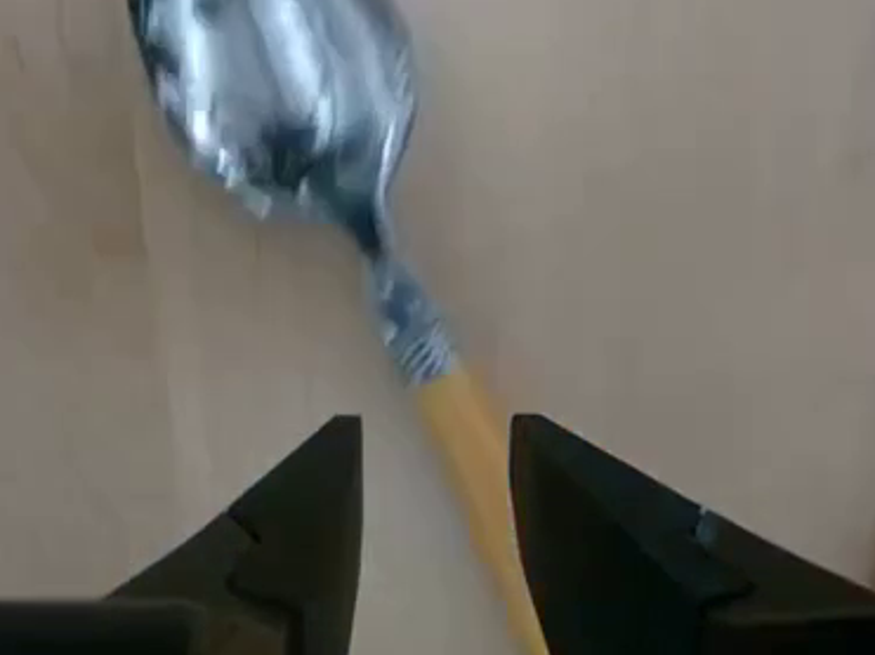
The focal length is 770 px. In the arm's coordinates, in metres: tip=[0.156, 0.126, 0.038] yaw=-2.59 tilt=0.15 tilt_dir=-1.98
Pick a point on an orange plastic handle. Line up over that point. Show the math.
Orange plastic handle: at (470, 451)
Where the gripper would land: (390, 347)
Gap right in the picture ≈ 0.017 m
Gap up in the picture ≈ -0.022 m
Picture right, in the arm's axes = (cos(yaw), sin(yaw)) = (cos(-2.59), sin(-2.59)) = (-0.852, -0.524)
Picture up, in the arm's axes = (-sin(yaw), cos(yaw)) = (0.524, -0.852)
Move = gap right * picture right + gap up * picture up = 0.017 * (-0.852, -0.524) + (-0.022) * (0.524, -0.852) = (-0.026, 0.010) m
Target = tip + move = (0.156, 0.126) + (-0.026, 0.010) = (0.130, 0.136) m
Length of the move = sqrt((-0.026)^2 + 0.010^2) = 0.028 m
Already lined up (within 0.02 m)? 0.028 >= 0.02, so no
